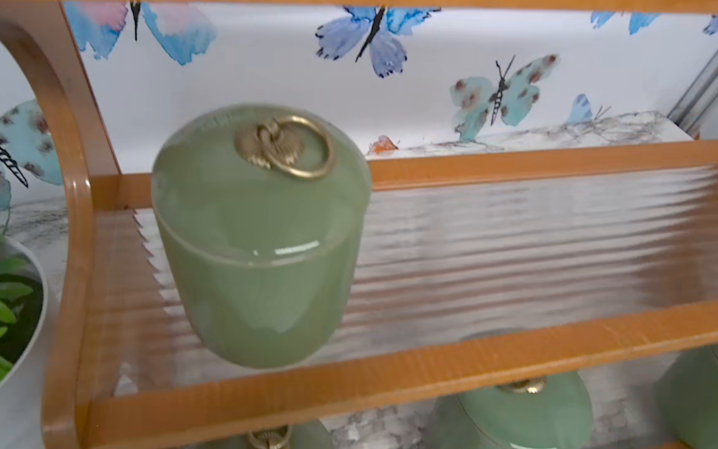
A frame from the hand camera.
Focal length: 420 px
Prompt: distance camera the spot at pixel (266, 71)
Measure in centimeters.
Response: 41.6

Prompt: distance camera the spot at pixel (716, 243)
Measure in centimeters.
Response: 28.4

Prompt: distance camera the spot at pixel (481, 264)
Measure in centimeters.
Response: 24.0

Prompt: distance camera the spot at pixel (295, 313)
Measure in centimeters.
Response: 14.5

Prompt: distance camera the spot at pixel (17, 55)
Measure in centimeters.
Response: 14.8

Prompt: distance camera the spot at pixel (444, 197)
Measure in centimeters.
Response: 27.3

